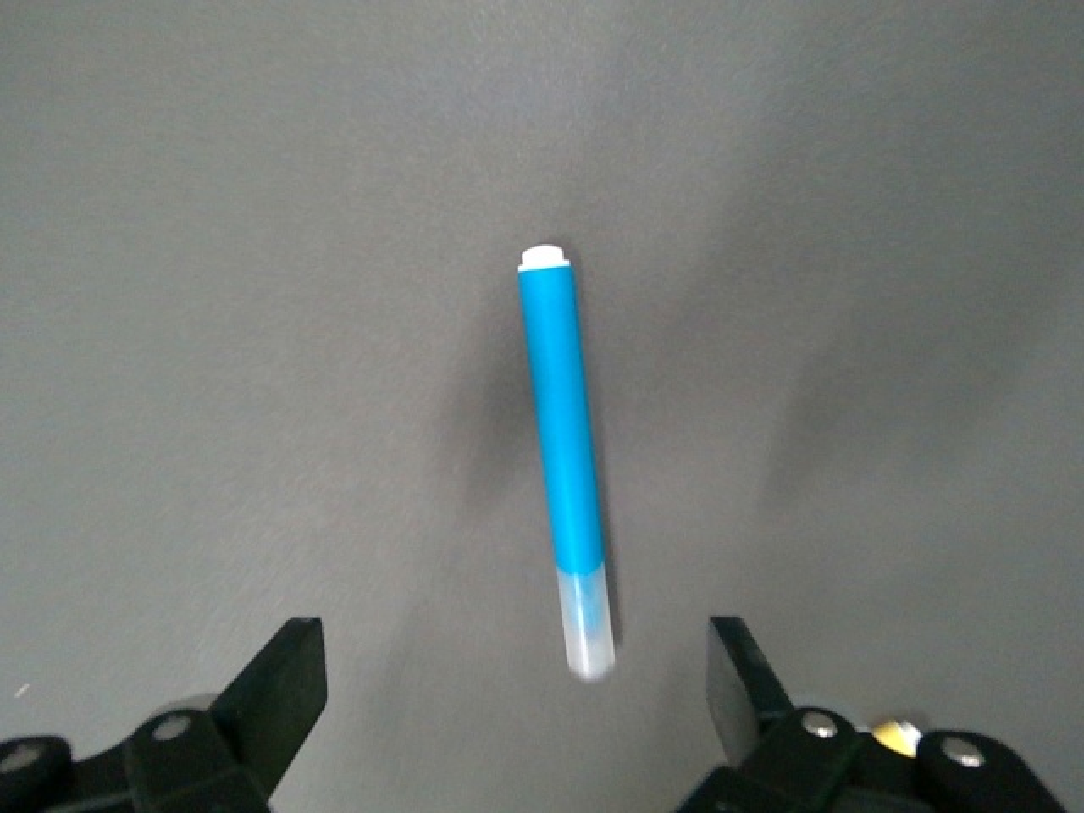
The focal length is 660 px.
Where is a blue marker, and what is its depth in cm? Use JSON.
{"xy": [547, 283], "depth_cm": 18.1}
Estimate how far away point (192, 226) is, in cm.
19.3
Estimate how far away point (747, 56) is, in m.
0.18
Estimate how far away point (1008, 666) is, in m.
0.21
